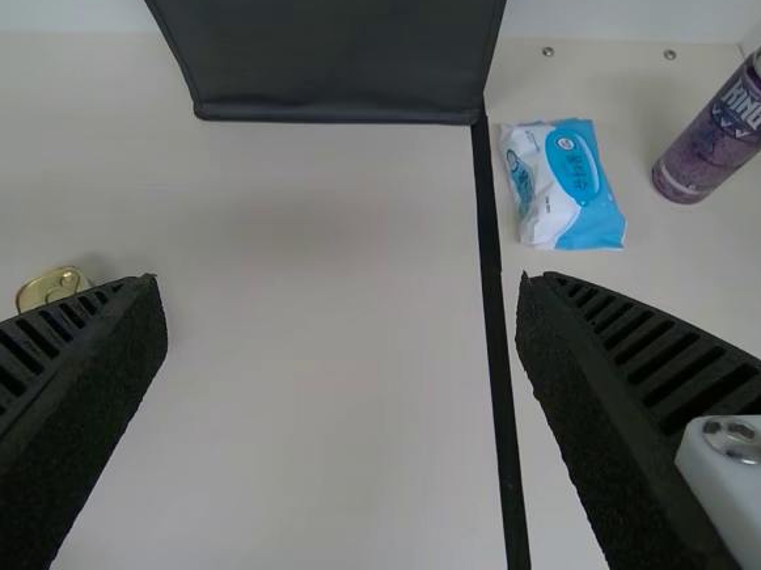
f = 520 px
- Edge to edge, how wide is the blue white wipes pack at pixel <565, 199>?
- 8.1 centimeters
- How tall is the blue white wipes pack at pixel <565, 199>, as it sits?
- 5.6 centimeters
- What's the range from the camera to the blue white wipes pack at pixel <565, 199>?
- 43.9 centimeters
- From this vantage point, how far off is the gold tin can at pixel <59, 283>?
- 41.1 centimeters
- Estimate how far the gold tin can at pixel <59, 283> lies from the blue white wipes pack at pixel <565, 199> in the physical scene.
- 42.3 centimeters
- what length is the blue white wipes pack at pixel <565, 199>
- 11.9 centimeters
